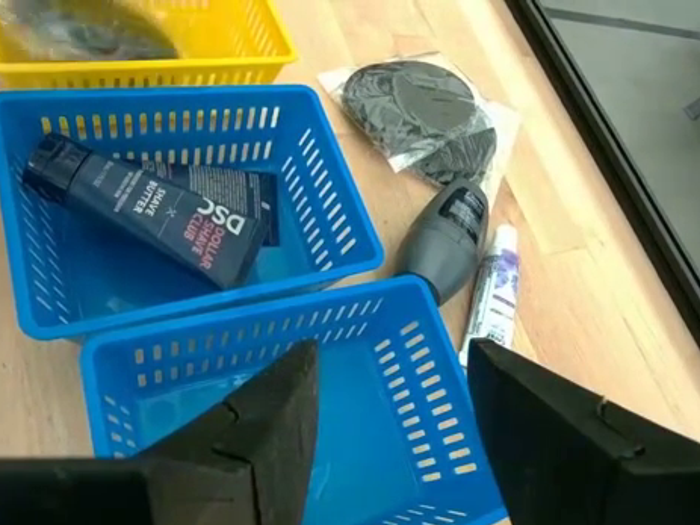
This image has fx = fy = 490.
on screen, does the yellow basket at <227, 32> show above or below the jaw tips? above
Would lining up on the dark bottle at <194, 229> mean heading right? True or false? false
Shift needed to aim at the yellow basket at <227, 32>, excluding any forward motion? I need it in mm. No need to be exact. left by 89 millimetres / up by 93 millimetres
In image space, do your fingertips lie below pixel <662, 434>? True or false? false
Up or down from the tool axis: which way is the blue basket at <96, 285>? down
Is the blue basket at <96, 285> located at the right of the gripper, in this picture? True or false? false
